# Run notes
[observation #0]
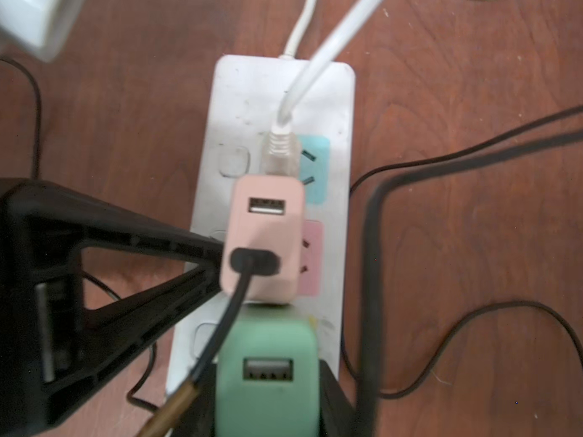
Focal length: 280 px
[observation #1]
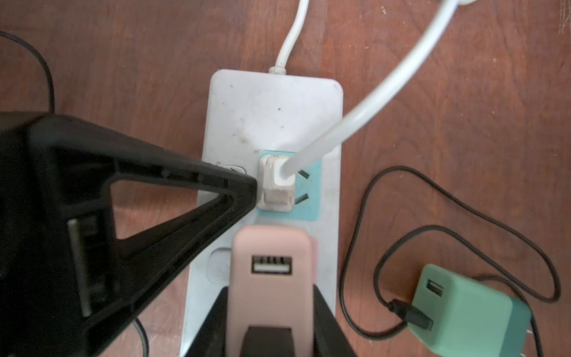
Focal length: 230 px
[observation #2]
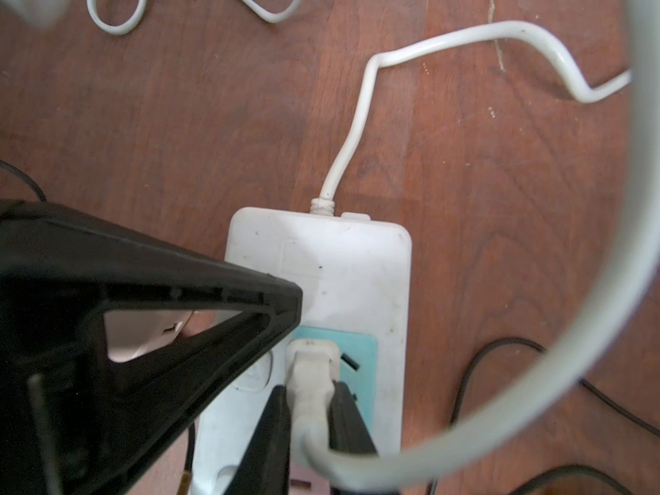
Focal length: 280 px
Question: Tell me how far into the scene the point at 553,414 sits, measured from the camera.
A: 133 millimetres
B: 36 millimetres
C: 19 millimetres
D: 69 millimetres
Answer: A: 133 millimetres

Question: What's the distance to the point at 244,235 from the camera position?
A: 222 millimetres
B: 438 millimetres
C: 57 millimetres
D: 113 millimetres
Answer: D: 113 millimetres

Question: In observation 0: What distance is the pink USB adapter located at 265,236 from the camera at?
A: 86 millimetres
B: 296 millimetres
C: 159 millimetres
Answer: A: 86 millimetres

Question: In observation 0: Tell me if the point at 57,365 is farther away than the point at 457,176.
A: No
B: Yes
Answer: A: No

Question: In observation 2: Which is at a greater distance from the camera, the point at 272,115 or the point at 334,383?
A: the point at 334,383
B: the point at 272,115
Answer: B: the point at 272,115

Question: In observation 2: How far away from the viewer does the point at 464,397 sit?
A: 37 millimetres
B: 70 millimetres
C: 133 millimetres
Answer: C: 133 millimetres

